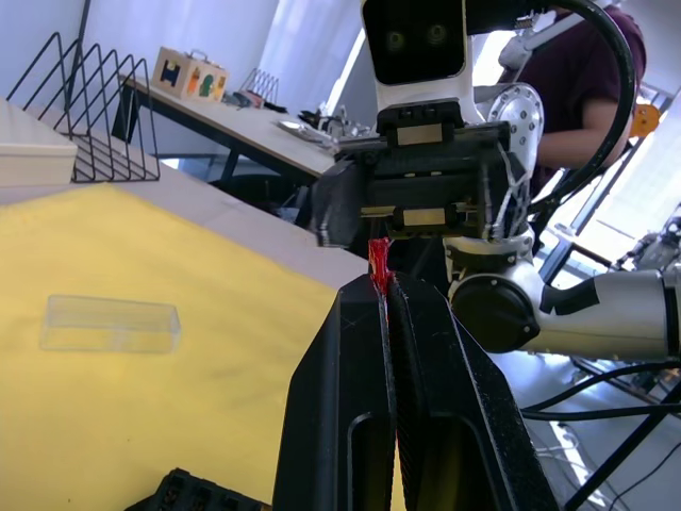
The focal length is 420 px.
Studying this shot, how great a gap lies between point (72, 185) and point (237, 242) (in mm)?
218

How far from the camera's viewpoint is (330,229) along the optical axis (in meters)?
0.168

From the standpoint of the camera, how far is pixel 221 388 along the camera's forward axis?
1.044 ft

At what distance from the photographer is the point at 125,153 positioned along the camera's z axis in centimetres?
69.1

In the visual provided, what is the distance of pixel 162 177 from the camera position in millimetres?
688

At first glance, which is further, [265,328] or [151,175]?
[151,175]

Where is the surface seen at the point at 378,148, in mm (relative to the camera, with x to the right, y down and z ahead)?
(17, -47, 191)

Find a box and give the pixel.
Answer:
[189,72]

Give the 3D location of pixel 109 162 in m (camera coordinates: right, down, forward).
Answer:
(-0.352, -0.138, 0.634)

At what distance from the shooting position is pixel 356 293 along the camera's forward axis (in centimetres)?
8.1

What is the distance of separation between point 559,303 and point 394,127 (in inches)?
8.83

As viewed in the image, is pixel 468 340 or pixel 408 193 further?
pixel 408 193

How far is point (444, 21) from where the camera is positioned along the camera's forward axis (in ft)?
0.577

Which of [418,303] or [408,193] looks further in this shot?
[408,193]

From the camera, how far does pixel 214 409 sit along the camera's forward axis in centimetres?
29.7

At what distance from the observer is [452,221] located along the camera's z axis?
0.613 ft

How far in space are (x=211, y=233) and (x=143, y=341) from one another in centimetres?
24.8
